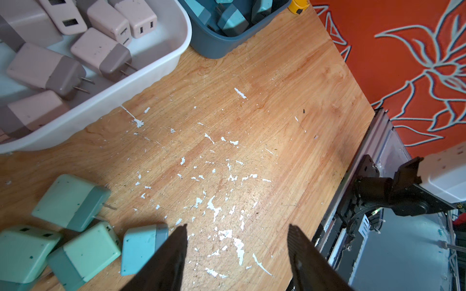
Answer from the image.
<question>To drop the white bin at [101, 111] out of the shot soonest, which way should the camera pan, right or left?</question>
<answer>right</answer>
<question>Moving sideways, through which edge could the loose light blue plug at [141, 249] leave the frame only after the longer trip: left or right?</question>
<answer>right</answer>
